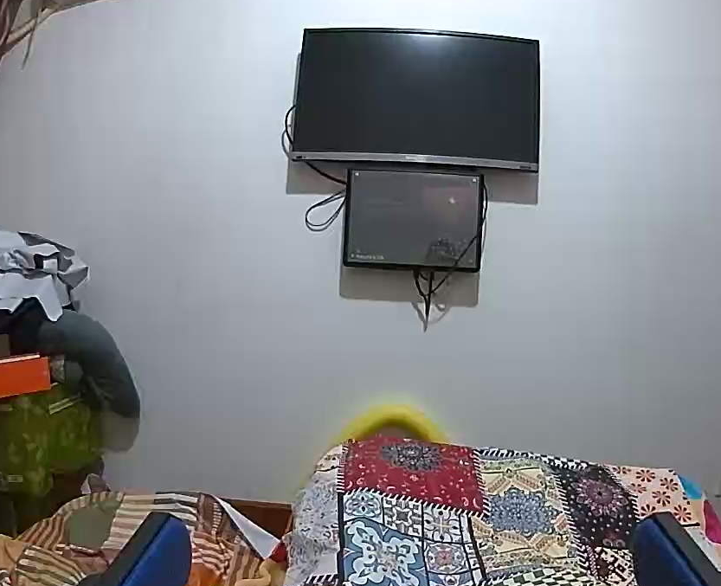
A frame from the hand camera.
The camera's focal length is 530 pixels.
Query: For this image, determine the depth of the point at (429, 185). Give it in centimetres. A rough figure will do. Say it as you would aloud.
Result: One hundred fifty-two centimetres.
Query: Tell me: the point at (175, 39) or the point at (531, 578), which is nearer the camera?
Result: The point at (531, 578).
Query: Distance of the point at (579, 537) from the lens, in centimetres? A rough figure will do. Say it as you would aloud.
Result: Seventy-three centimetres.
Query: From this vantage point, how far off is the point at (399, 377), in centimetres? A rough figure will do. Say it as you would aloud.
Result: One hundred sixty-three centimetres.
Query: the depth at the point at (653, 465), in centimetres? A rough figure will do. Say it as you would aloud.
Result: One hundred fifty-eight centimetres.
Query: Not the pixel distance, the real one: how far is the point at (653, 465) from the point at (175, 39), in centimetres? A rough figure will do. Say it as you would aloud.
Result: Two hundred twenty-four centimetres.
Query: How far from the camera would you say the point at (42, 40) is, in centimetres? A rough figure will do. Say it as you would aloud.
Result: One hundred sixty-nine centimetres.
